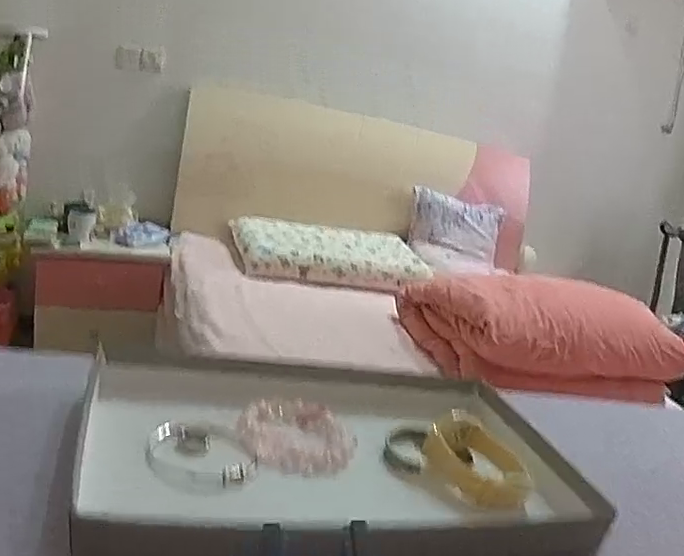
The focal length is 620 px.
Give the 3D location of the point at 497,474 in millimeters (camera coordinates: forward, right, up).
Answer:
(434, 118, -144)

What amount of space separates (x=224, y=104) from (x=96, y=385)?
1932mm

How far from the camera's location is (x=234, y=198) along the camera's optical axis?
226.1 cm

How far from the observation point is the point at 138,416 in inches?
15.89

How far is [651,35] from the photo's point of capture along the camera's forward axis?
2731mm

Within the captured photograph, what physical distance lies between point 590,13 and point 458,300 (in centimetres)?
195.8

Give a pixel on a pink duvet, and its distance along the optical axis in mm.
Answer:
(538,334), 1368 mm

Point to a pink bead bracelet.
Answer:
(301, 435)

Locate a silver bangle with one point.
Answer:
(196, 445)

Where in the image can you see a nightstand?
(99,286)

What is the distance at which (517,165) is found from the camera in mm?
2612

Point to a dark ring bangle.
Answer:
[402,448]

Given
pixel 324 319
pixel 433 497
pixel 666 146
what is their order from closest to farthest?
pixel 433 497 → pixel 324 319 → pixel 666 146

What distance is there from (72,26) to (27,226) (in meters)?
0.756

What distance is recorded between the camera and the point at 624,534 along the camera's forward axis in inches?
15.10

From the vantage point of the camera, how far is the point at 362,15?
7.540 ft

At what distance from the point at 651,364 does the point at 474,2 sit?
1.714 metres

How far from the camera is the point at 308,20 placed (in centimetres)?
224.2

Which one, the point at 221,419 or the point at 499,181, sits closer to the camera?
the point at 221,419

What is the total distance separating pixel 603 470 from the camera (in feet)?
1.568

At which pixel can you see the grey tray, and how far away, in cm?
(319, 545), 26.0 cm

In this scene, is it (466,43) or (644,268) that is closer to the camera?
(466,43)

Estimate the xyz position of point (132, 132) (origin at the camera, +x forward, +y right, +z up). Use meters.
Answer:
(2.148, -0.759, 0.560)
